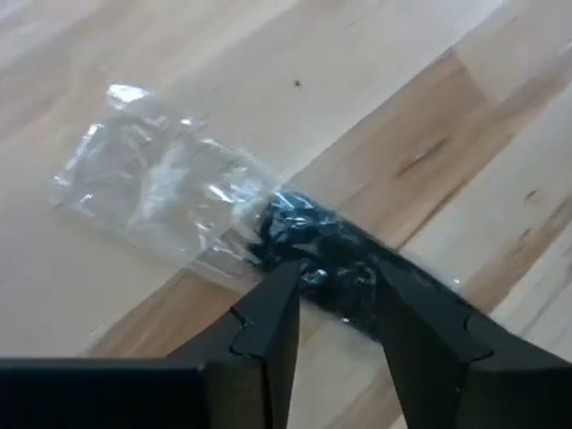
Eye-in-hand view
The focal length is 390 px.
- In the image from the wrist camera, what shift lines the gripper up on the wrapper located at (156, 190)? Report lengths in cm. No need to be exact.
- left 5cm / up 2cm
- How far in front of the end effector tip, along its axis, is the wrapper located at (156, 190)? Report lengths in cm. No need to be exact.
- 1cm
